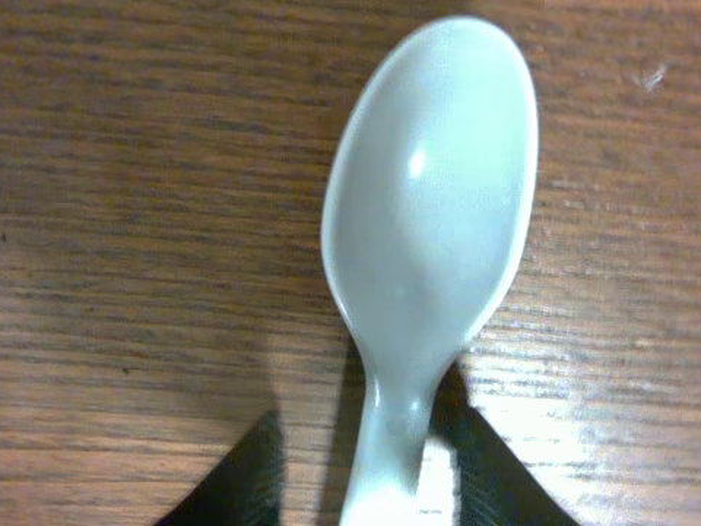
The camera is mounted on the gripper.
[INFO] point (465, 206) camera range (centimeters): 7.4
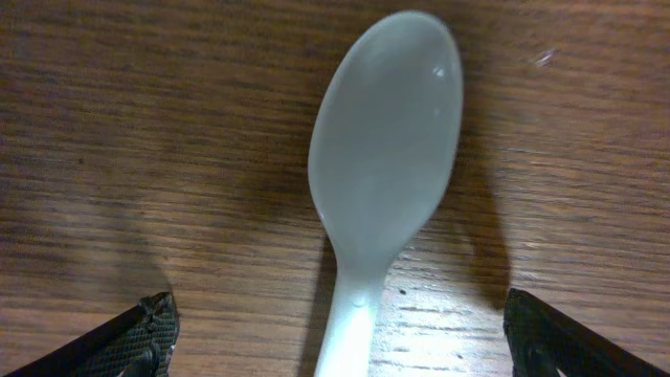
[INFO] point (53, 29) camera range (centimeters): 7.7
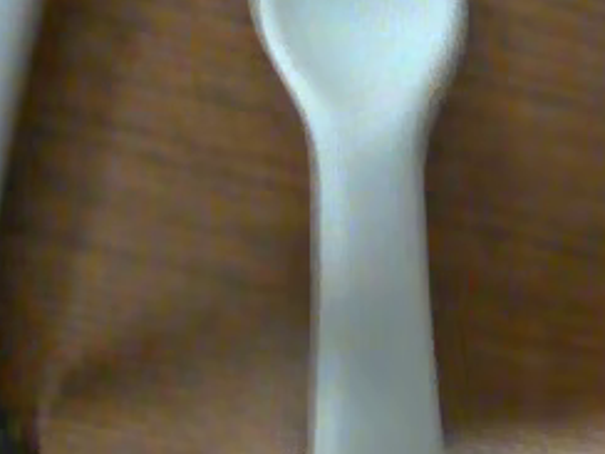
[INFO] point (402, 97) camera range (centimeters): 9.6
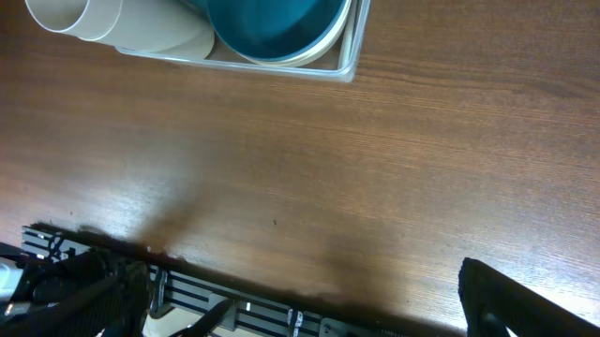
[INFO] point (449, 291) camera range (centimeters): 38.3
